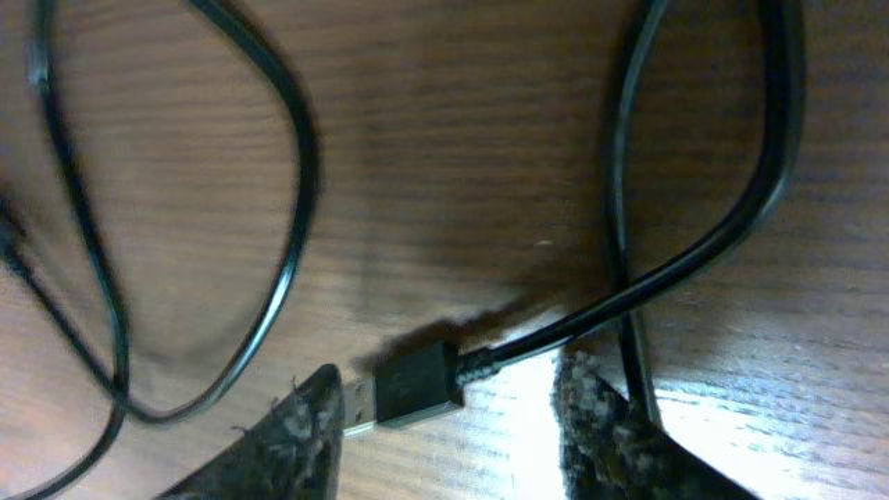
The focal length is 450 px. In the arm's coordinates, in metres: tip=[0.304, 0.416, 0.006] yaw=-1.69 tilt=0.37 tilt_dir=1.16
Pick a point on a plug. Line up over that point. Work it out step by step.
Plug: pixel (409, 393)
Going straight down, the gripper lands at: (442, 408)
Gap right in the picture ≈ -0.009 m
Gap up in the picture ≈ 0.000 m
Picture right, in the arm's axes = (cos(yaw), sin(yaw)) = (cos(-1.69), sin(-1.69)) = (-0.119, -0.993)
Picture up, in the arm's axes = (-sin(yaw), cos(yaw)) = (0.993, -0.119)
Move = gap right * picture right + gap up * picture up = -0.009 * (-0.119, -0.993) + 0.000 * (0.993, -0.119) = (0.001, 0.009) m
Goal = tip + move = (0.304, 0.416) + (0.001, 0.009) = (0.305, 0.425) m
Distance to move = sqrt(0.001^2 + 0.009^2) = 0.009 m
Lined up before moving (within 0.02 m)? 0.009 < 0.02, so yes
